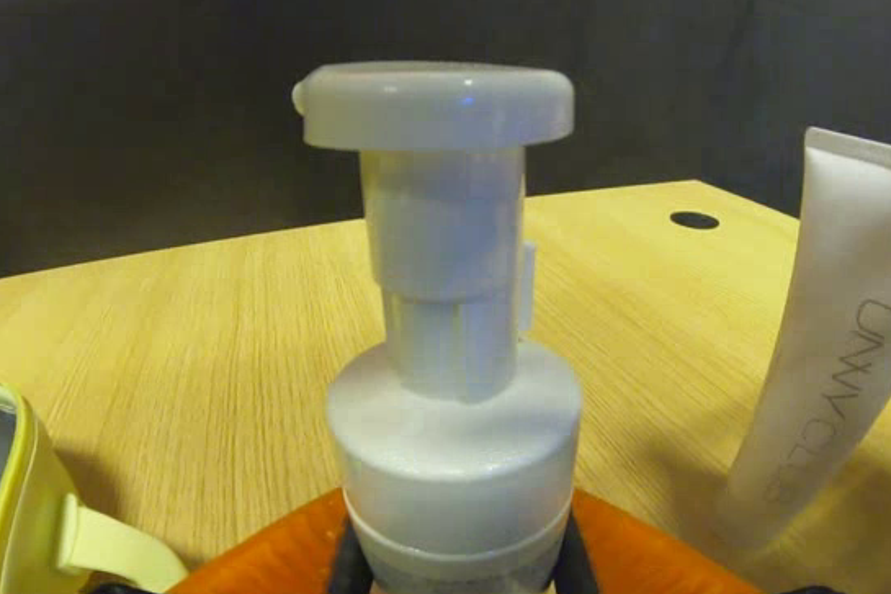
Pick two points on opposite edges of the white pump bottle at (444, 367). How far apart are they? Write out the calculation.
Actual size ~ 4.3 cm
Edges: (343, 370), (567, 365)
Size in pixels = sqrt((567 - 343)**2 + (370 - 365)**2) = 224 px
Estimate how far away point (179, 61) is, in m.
0.396
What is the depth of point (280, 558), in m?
0.094
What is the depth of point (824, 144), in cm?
11.9
